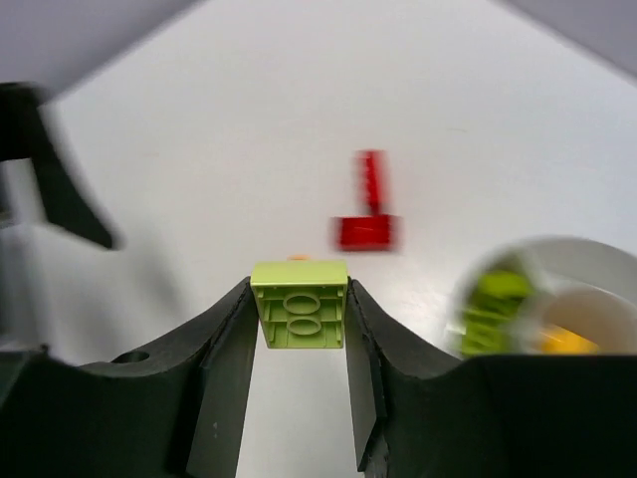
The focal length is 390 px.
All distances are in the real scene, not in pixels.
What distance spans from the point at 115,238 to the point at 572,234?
1.290ft

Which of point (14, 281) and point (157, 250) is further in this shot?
point (14, 281)

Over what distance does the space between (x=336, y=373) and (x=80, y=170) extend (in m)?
0.47

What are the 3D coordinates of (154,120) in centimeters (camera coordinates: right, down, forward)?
(-23.9, -18.0, 56.3)

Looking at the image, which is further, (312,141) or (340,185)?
(312,141)

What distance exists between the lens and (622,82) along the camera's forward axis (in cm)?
40.7

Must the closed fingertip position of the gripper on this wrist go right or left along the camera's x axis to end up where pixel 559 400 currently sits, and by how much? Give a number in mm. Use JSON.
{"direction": "right", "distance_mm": 26}

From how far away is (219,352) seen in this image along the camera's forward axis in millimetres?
89

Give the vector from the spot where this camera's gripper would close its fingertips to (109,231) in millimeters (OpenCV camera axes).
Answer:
(-146, -26, 133)

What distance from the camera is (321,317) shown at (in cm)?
14.5

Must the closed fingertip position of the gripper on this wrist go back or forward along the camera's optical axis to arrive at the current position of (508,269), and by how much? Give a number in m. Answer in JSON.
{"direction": "forward", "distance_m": 0.129}

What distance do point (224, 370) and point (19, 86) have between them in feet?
0.91

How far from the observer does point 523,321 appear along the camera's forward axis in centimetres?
25.0

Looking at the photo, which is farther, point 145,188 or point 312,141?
point 145,188

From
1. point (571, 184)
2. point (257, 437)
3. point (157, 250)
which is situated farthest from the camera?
point (157, 250)

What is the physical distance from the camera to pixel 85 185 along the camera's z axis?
1.788ft

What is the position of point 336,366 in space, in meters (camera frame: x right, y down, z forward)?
(0.017, 0.114, 0.363)

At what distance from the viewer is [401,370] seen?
0.216 ft

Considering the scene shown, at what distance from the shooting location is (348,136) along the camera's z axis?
18.34 inches

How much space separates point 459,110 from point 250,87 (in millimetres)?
282

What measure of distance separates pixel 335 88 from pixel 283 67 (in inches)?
3.70

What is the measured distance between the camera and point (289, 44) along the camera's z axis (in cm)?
55.8

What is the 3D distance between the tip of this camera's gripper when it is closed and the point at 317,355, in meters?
0.24

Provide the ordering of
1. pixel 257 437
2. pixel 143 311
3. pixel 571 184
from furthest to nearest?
1. pixel 143 311
2. pixel 571 184
3. pixel 257 437

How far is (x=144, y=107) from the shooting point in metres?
0.58

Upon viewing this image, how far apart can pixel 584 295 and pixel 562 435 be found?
0.25 metres

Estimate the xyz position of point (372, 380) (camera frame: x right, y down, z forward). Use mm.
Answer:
(11, 27, 79)
